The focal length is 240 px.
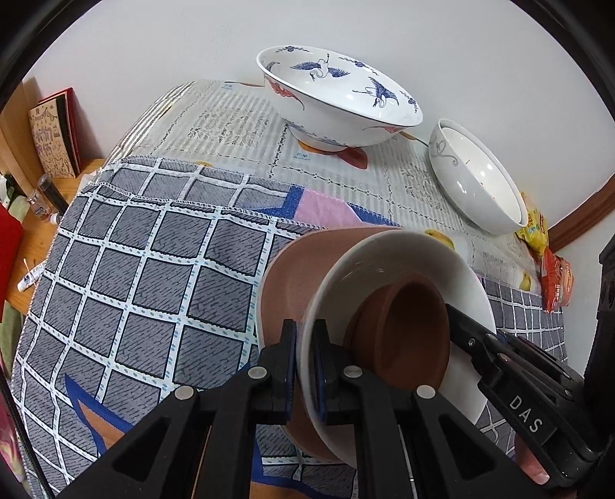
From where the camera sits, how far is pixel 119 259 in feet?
0.426

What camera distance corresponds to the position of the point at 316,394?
0.079 meters

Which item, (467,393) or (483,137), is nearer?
(467,393)

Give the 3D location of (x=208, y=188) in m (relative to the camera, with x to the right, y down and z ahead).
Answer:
(-0.077, -0.063, 0.172)

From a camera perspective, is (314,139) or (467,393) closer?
(467,393)

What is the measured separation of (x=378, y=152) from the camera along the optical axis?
265 millimetres

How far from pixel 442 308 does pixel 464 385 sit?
5.5 cm

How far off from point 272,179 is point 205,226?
7.3 centimetres

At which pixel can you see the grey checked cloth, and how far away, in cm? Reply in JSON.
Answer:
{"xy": [154, 269], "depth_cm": 13.3}

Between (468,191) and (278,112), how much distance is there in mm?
222

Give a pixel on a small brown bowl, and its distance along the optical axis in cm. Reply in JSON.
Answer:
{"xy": [408, 326], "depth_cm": 12.2}

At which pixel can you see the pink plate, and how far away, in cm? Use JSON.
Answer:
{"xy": [292, 269], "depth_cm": 13.2}

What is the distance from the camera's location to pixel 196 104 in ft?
0.715

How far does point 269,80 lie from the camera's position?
0.494 ft

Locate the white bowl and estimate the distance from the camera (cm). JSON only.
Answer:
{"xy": [404, 253], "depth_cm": 12.4}

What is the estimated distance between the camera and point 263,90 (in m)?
0.260

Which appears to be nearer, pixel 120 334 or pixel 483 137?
pixel 120 334

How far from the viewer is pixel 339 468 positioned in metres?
0.111

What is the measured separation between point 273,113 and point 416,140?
236 mm

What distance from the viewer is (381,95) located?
230mm

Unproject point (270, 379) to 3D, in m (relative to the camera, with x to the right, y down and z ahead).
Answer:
(-0.012, 0.040, 0.076)
